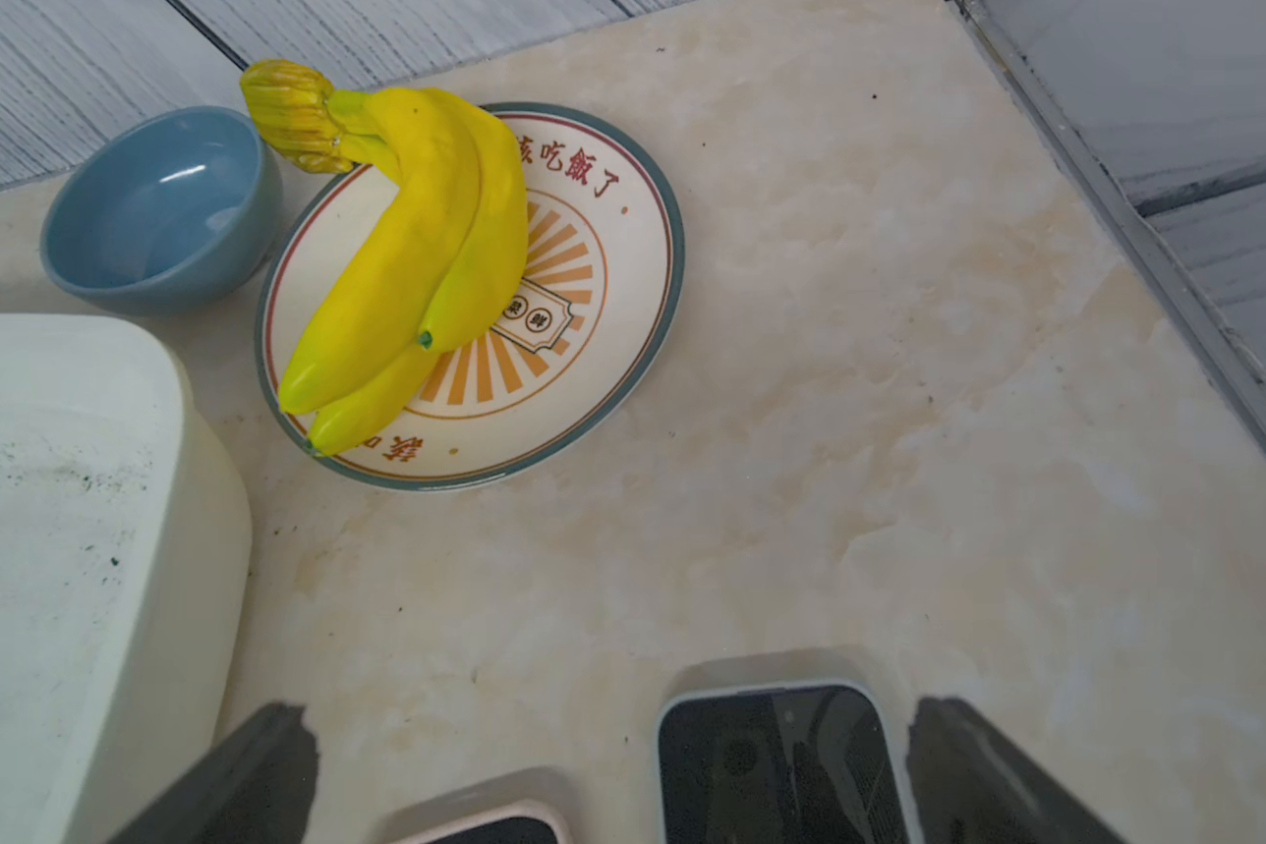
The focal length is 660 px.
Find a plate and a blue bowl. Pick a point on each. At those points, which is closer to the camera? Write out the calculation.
Plate: at (512, 398), depth ≈ 27.7 cm
Blue bowl: at (164, 213), depth ≈ 37.0 cm
Depths: 27.7 < 37.0
Closer: plate
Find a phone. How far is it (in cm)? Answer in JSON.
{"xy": [780, 799], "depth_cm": 19.8}
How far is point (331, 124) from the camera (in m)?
0.318
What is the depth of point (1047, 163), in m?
0.300
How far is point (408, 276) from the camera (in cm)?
24.0
